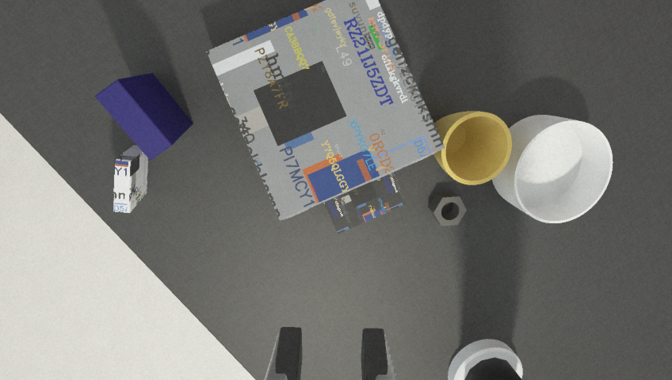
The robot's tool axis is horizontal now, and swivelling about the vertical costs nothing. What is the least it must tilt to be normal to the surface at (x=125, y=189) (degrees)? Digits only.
88

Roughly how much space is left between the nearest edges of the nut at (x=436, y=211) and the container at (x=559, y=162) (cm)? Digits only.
4.2

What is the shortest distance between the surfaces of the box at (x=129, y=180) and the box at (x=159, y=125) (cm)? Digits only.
2.7

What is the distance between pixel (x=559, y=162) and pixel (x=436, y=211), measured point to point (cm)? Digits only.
14.8

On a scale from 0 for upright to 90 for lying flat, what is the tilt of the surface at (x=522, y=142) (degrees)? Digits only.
0

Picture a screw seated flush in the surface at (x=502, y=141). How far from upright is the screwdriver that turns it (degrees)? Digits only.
86

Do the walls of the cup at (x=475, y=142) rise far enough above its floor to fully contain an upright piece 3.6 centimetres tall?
Yes

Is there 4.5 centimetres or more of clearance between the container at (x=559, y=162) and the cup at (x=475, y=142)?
No

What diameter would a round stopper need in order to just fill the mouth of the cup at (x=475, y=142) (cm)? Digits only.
5.9

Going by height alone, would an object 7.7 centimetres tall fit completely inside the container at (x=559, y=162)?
No

